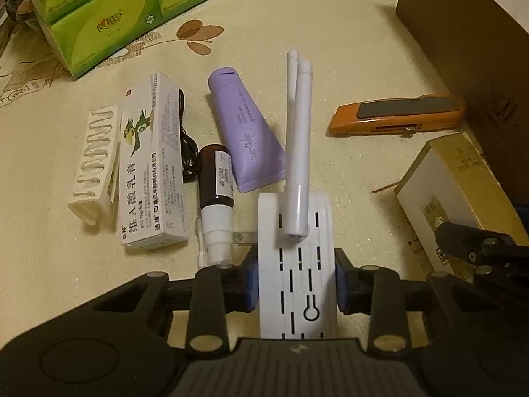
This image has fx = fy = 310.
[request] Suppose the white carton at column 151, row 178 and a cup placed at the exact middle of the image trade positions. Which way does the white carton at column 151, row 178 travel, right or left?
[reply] right
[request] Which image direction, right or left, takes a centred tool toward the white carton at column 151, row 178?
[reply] left
